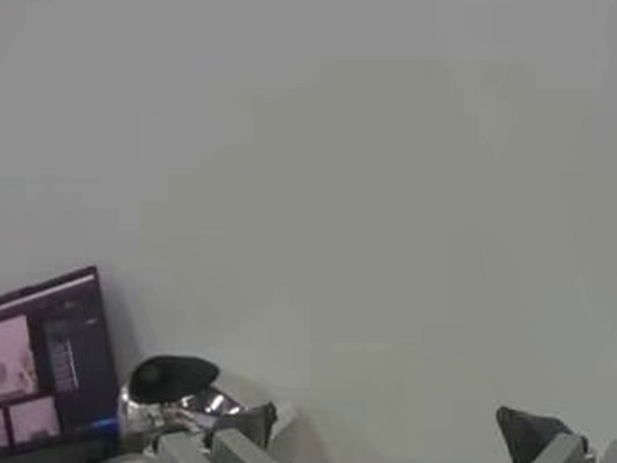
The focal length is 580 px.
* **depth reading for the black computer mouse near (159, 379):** 75.0 centimetres.
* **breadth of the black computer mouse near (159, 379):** 6.2 centimetres.
